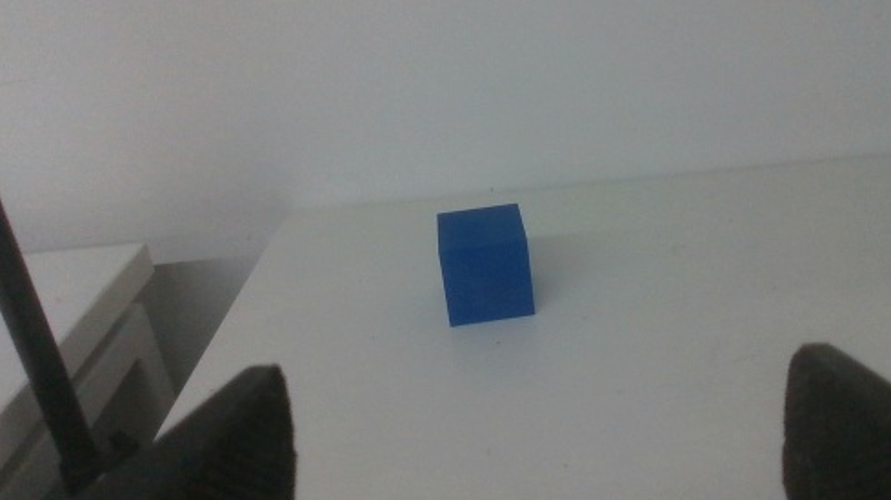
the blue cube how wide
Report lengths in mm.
49
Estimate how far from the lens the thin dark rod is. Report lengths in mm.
474
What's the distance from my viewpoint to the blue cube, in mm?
481
